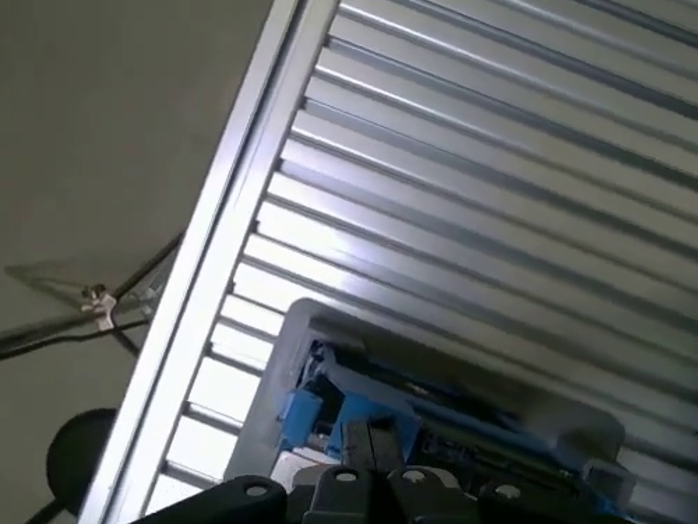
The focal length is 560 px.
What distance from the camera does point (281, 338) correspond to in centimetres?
32.9

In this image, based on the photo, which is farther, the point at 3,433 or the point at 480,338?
the point at 3,433

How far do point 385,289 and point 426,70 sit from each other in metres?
0.136

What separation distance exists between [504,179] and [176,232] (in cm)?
93.3

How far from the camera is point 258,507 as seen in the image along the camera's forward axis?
94 millimetres

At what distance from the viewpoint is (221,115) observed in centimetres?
115.9

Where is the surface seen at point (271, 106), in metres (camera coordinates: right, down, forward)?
(-0.048, -0.095, 0.341)

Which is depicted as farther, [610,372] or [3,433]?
[3,433]

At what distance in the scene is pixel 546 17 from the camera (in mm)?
344

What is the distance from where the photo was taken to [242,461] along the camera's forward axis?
1.066ft

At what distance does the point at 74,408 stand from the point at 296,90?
1080mm

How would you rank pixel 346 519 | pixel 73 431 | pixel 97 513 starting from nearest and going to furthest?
pixel 346 519
pixel 97 513
pixel 73 431

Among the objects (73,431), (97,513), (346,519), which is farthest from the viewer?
(73,431)

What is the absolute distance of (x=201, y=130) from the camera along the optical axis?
1.158m

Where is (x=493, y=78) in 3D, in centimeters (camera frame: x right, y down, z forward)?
(8.8, -11.1, 34.3)

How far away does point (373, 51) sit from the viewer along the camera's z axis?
34.2 centimetres

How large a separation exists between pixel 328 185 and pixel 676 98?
0.715 feet

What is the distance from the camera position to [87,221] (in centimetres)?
115.3

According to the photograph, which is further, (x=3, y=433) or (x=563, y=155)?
(x=3, y=433)

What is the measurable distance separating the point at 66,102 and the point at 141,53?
193 millimetres

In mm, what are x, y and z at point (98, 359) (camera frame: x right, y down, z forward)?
(-540, 210, 1159)

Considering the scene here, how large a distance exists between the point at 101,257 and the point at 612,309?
1.063 metres

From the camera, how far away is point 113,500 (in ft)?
1.086
